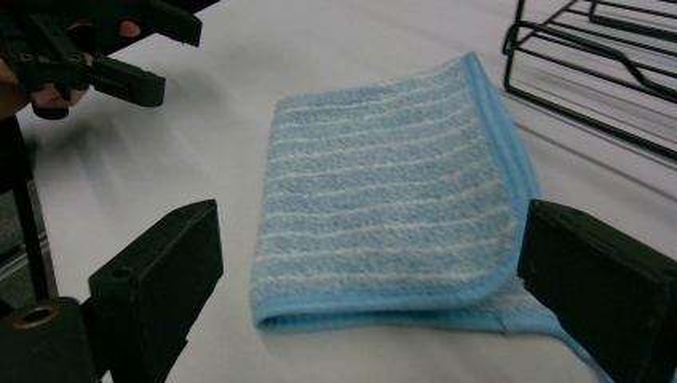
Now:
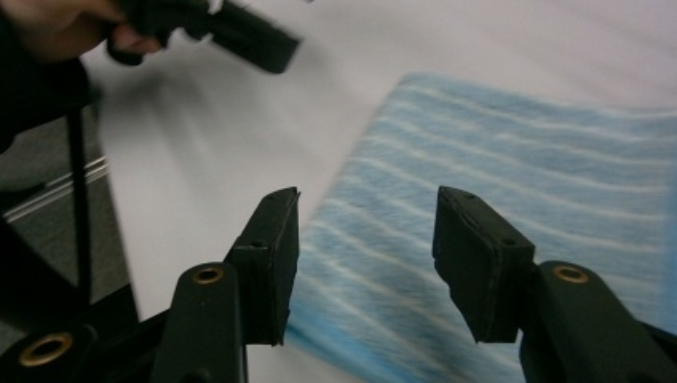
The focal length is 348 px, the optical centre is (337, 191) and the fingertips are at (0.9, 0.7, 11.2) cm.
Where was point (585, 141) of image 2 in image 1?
[414, 99]
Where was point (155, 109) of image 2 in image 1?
[80, 153]
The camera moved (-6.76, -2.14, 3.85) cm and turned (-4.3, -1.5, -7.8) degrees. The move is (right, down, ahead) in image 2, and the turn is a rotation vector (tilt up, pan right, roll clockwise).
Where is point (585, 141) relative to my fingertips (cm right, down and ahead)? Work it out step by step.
Match in image 1: (414, 99)
Lens distortion: small
Without the rotation = (414, 99) rotated by (4.3, 1.5, 7.8) degrees = (439, 82)
Disparity in x = 439 - 585 = -146 px
Pixels from centre = 439 - 337 = 102 px
Depth = (focal length × move right - pixels from centre × move ahead) / disparity = (348 × (-6.76) - 102 × 3.85) / (-146) = (-2352.48 - 392.7) / (-146) = -2745.18 / (-146) = 18.8 cm
Right of the camera = (x - centre x) × depth / focal length = (585 - 337) × 18.8 / 348 = 13.4 cm
Down from the camera = (y - centre y) × depth / focal length = (141 - 191) × 18.8 / 348 = -2.7 cm
Offset = (right, down, depth) - fingertips = (13.4, -2.7, 18.8) - (0.9, 0.7, 11.2) = (12.5, -3.4, 7.6) cm
Is that point where the fingertips would close? no
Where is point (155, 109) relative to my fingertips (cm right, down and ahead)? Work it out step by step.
Match in image 1: (80, 153)
Lens distortion: small
Without the rotation = (80, 153) rotated by (4.3, 1.5, 7.8) degrees = (99, 93)
Disparity in x = 99 - 155 = -56 px
Pixels from centre = 99 - 337 = -238 px
Depth = (focal length × move right - pixels from centre × move ahead) / disparity = (348 × (-6.76) - (-238) × 3.85) / (-56) = (-2352.48 - (-916.3)) / (-56) = -1436.18 / (-56) = 25.6 cm
Right of the camera ≈ -13.6 cm
Down from the camera ≈ -6.0 cm
Offset = (right, down, depth) - fingertips = (-13.6, -6.0, 25.6) - (0.9, 0.7, 11.2) = (-14.5, -6.7, 14.4) cm
Is that point where the fingertips would close? no
